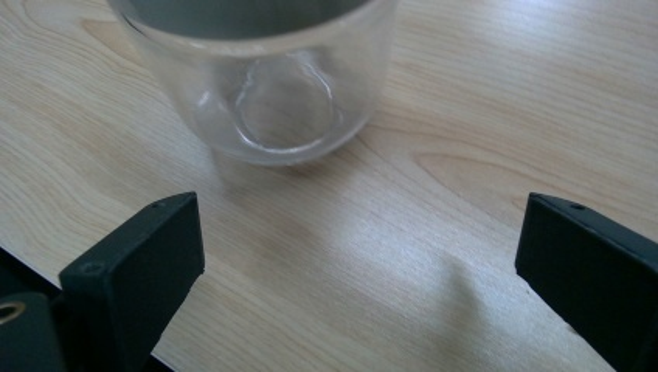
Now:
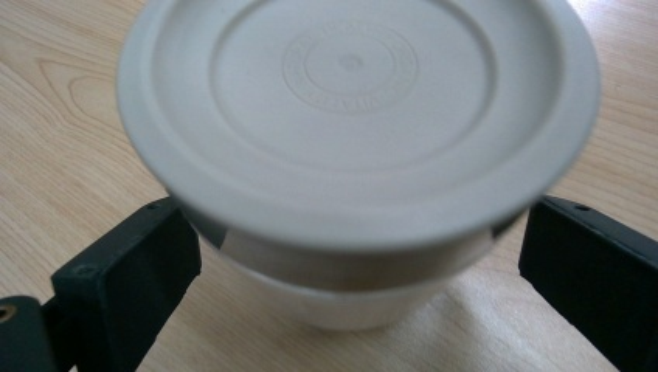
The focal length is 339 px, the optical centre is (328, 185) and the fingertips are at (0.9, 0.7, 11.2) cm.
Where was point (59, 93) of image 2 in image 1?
[14, 10]
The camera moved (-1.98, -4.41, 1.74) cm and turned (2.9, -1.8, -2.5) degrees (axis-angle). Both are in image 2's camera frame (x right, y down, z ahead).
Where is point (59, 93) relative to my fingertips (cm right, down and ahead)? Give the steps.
Match in image 1: (14, 10)
Lens distortion: small
Corrected for the turn = (14, 10) rotated by (-2.9, 1.8, 2.5) degrees = (48, 23)
Disparity in y = 23 - 93 = -70 px
Pixels from centre = 23 - 185 = -162 px
Depth = (focal length · move down - pixels from centre · move ahead) / disparity = (339 · (-4.41) - (-162) · 1.74) / (-70) = (-1494.99 - (-281.88)) / (-70) = -1213.11 / (-70) = 17.3 cm
Right of the camera ≈ -13.9 cm
Down from the camera ≈ -4.8 cm
Offset = (right, down, depth) - fingertips = (-13.9, -4.8, 17.3) - (0.9, 0.7, 11.2) = (-14.8, -5.5, 6.1) cm
Between the fingers? no
